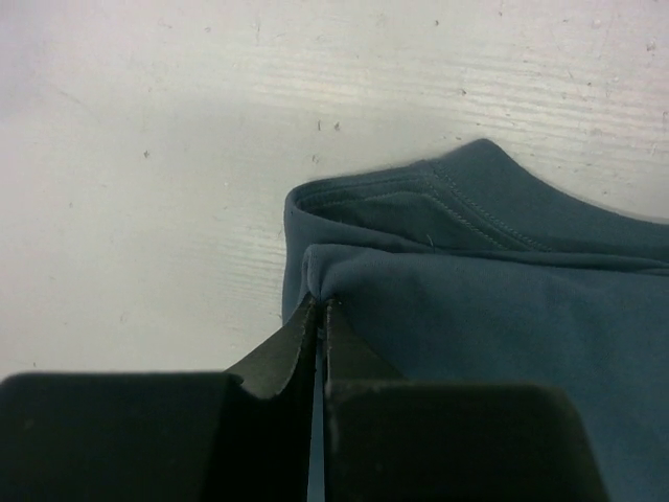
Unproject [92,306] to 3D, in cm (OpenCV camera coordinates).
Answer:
(-14.0, 3.0, 22.8)

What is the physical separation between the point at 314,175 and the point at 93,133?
0.376 feet

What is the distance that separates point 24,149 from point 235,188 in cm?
12.0

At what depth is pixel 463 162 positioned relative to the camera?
0.537 ft

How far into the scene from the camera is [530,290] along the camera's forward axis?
0.538ft

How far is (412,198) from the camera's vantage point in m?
0.169

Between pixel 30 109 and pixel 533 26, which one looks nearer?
pixel 533 26

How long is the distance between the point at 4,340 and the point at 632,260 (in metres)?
0.339

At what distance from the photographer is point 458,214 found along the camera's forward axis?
6.56 inches

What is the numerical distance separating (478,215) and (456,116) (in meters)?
0.041

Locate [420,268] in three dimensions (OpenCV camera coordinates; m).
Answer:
(0.033, 0.006, 0.170)

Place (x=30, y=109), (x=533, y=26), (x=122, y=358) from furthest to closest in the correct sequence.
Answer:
(x=122, y=358)
(x=30, y=109)
(x=533, y=26)

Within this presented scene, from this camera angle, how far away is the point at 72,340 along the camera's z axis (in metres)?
0.237

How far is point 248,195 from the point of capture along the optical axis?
19.0cm

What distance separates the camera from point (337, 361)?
0.088m

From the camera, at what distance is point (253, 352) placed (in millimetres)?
93

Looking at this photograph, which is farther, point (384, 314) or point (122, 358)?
point (122, 358)
